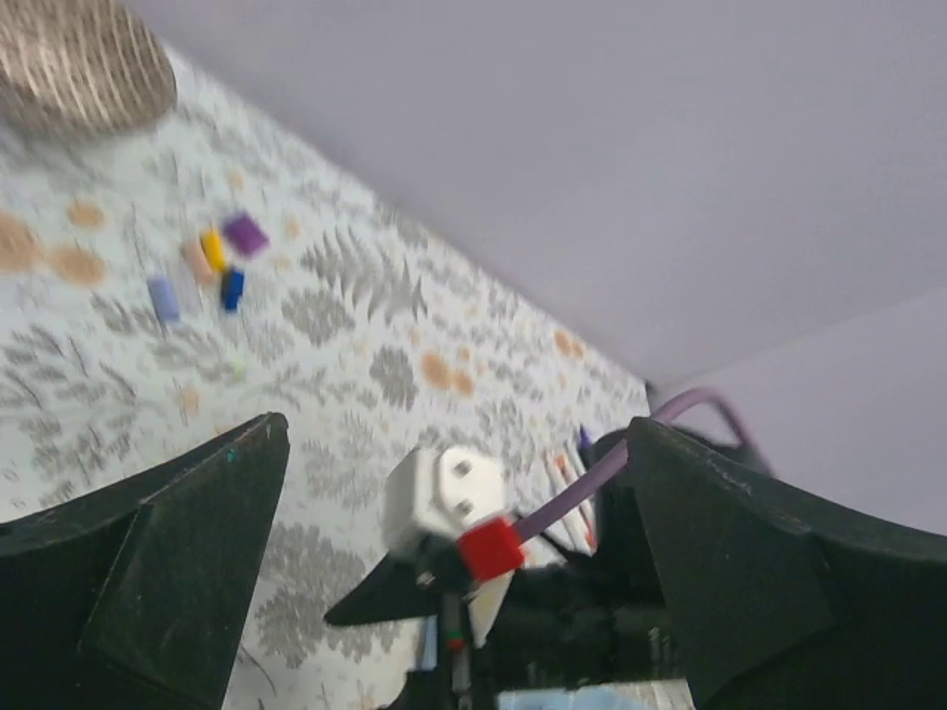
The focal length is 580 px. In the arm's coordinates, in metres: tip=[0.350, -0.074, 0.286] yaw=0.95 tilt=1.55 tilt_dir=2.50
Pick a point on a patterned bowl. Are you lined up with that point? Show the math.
Patterned bowl: pixel (86, 73)
Going straight down, the gripper lands at: (74, 609)
Gap right in the image ≈ -0.130 m (measured in the arm's xy plane; from this camera angle, the point appears right of the landing spot)
Gap up in the image ≈ 0.315 m
Image right, in the arm's axes = (cos(yaw), sin(yaw)) = (cos(0.95), sin(0.95)) = (0.582, 0.813)
Image up, in the arm's axes = (-sin(yaw), cos(yaw)) = (-0.813, 0.582)
Move = gap right * image right + gap up * image up = -0.130 * (0.582, 0.813) + 0.315 * (-0.813, 0.582) = (-0.332, 0.078) m
New position = tip + move = (0.350, -0.074) + (-0.332, 0.078) = (0.018, 0.004) m
Distance to move = sqrt((-0.332)^2 + 0.078^2) = 0.341 m
Lined up (within 0.02 m)? 0.341 >= 0.02, so no
